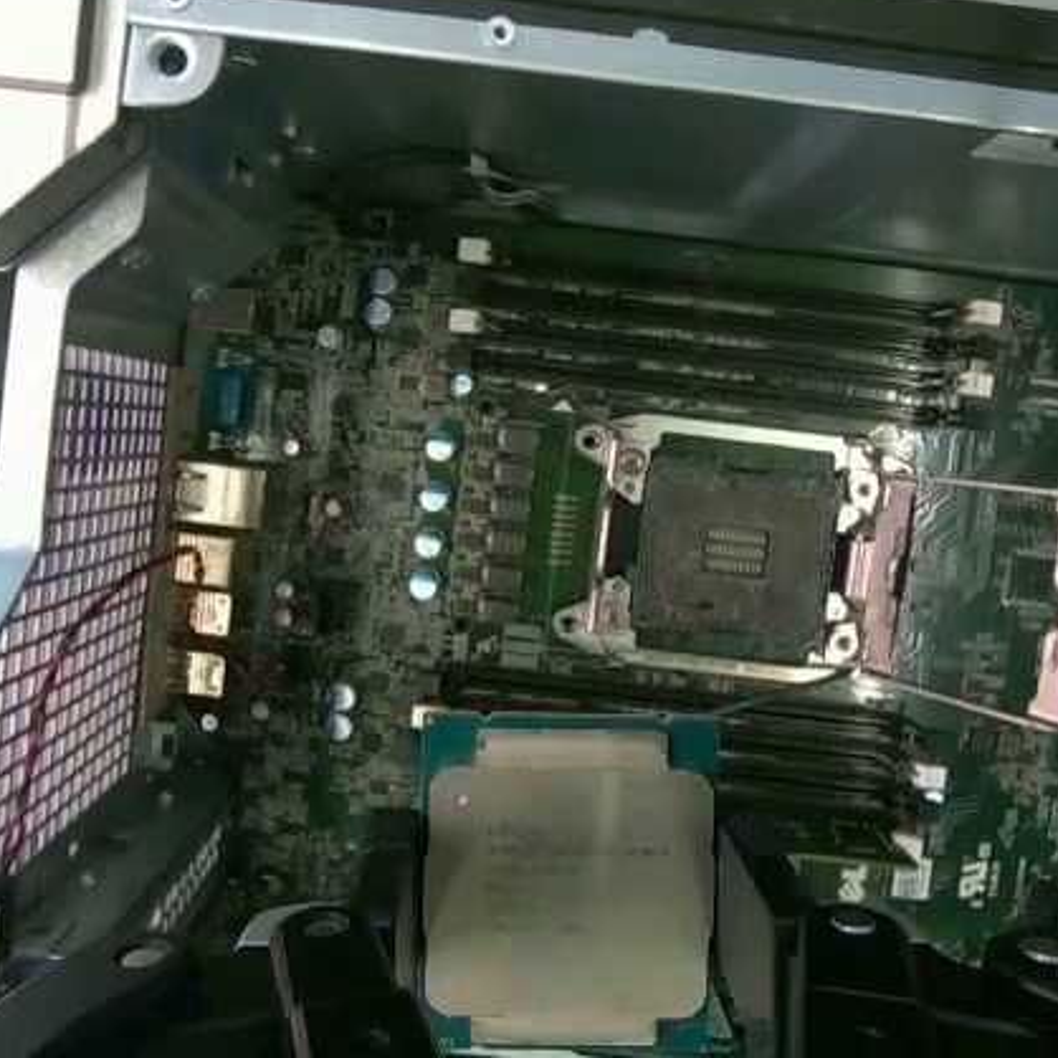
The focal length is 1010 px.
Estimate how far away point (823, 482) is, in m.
0.303
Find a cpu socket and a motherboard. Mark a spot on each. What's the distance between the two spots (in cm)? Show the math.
Cpu socket: at (750, 545), depth ~ 30.4 cm
Motherboard: at (869, 515), depth ~ 30.0 cm
Gap in the image plane ~ 3.6 cm
Depth gap = 30.4 - 30.0 = 0.4 cm
Total distance = sqrt(gap in the image plane**2 + depth gap**2) = sqrt(3.6**2 + 0.4**2) = 3.6 cm
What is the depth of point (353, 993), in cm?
9.5
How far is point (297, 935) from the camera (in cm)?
10.7
